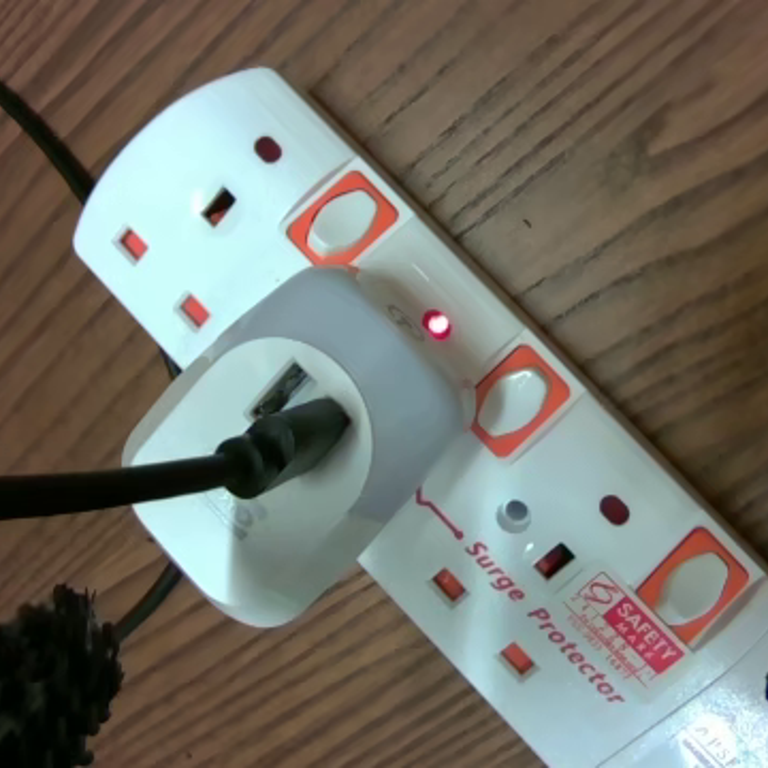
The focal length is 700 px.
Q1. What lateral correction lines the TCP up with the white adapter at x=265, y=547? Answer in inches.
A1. Left: 1.4 in

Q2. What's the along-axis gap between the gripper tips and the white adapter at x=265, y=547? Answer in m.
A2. 0.028 m

